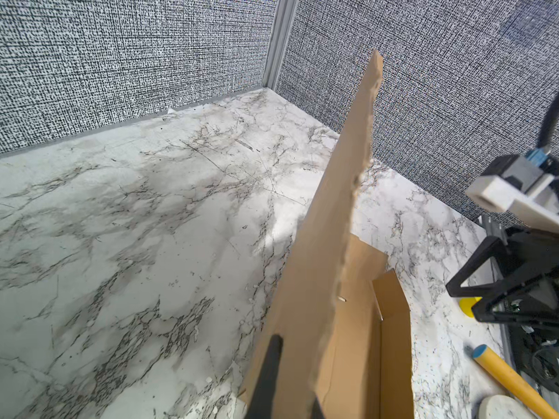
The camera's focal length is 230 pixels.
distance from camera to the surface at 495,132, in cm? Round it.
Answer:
55 cm
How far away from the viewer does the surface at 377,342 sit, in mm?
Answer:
300 mm
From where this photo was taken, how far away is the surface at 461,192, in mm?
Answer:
640 mm
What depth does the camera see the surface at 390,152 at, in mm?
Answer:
689 mm
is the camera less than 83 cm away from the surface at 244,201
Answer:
Yes
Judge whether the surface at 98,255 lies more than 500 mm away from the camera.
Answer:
No
